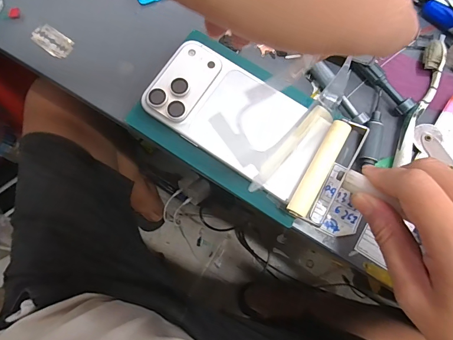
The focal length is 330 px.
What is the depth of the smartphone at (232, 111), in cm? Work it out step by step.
Opposite edges: (162, 68), (309, 164)
True span across the view ≈ 14.8 cm
Span in pixels = √((309 - 162)² + (164 - 68)²) = 176 px
Distance = focal length · true span / span in pixels = 330 · 14.8 / 176 = 27.8 cm
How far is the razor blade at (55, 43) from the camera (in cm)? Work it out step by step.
Opposite edges: (34, 29), (70, 53)
True span across the view ≈ 4.1 cm
Span in pixels = √((70 - 34)² + (53 - 29)²) = 43 px
Distance = focal length · true span / span in pixels = 330 · 4.1 / 43 = 31.5 cm
